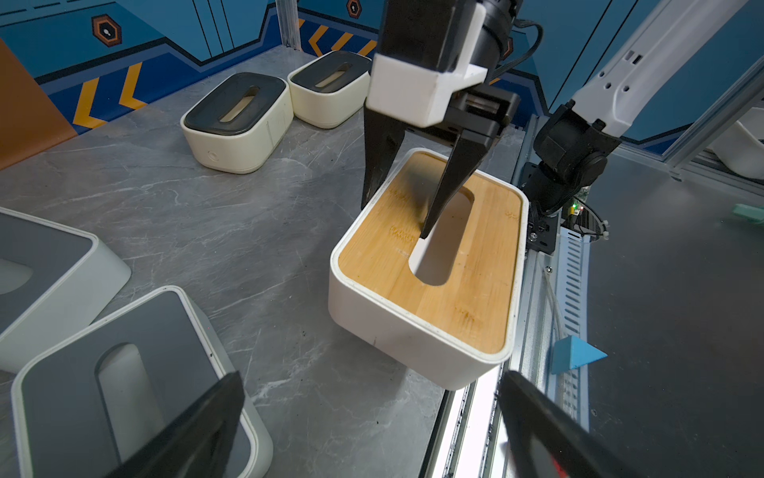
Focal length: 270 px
Tip to tip, the bamboo-topped tissue box seen at (x=425, y=297) measures about 18.0 cm.
The true width of the bamboo-topped tissue box seen at (x=425, y=297) is 12.1 cm.
